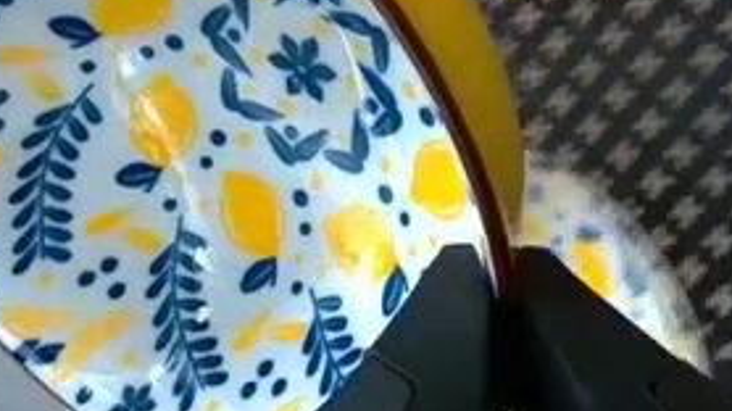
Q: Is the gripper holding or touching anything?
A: Yes, its dark jaws are closed around the rim of a dish with a lemon and leaf pattern.
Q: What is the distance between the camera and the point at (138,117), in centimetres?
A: Around 16.3 centimetres.
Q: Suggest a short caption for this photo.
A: Gripper at a patterned dish's rim
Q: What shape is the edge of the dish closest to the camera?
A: Its edge is a smooth curve, like part of a circle.
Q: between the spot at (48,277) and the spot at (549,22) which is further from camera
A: The spot at (549,22).
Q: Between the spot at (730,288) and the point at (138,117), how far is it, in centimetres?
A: Around 15.5 centimetres.
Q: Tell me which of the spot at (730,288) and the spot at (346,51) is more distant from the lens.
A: The spot at (730,288).
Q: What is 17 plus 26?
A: 43
